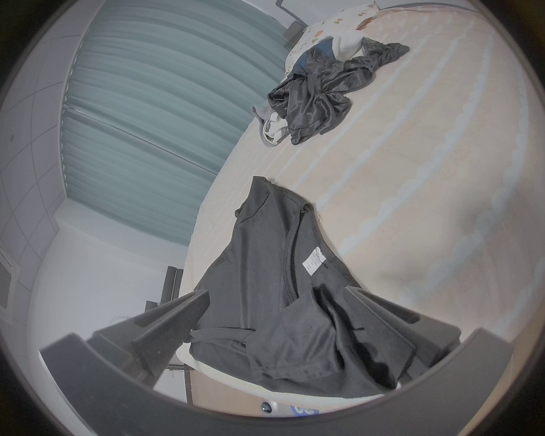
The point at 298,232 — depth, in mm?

Somewhere near 217 millimetres.

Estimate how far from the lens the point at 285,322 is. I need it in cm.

About 17.0 centimetres.

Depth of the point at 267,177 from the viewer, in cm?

Roughly 38.2 centimetres.

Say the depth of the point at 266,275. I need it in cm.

Its depth is about 23.8 centimetres.

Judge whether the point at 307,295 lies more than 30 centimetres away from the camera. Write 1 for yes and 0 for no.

0

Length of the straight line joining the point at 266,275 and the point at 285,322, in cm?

Approximately 8.5 centimetres.

